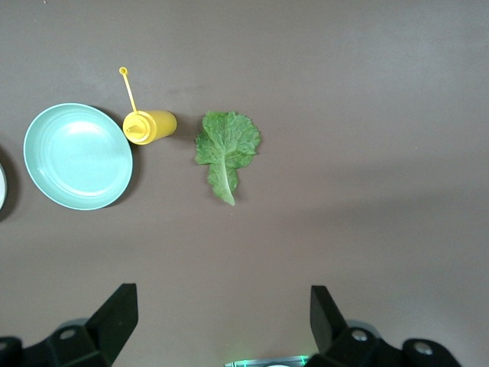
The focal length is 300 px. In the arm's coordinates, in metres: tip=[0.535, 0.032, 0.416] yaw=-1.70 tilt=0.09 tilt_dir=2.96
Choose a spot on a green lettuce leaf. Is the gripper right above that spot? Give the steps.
Green lettuce leaf: pixel (228, 141)
Where the gripper would land: (239, 171)
Offset right in the picture: about -0.020 m
Offset up in the picture: about 0.061 m
Picture right, in the arm's axes = (cos(yaw), sin(yaw)) = (cos(-1.70), sin(-1.70)) = (-0.129, -0.992)
Picture up, in the arm's axes = (-sin(yaw), cos(yaw)) = (0.992, -0.129)
Move = offset right * picture right + offset up * picture up = -0.020 * (-0.129, -0.992) + 0.061 * (0.992, -0.129) = (0.063, 0.012) m
Goal = tip + move = (0.535, 0.032) + (0.063, 0.012) = (0.598, 0.044) m
Length of the move = sqrt(0.063^2 + 0.012^2) = 0.064 m
Lined up (within 0.02 m)? 0.064 >= 0.02, so no
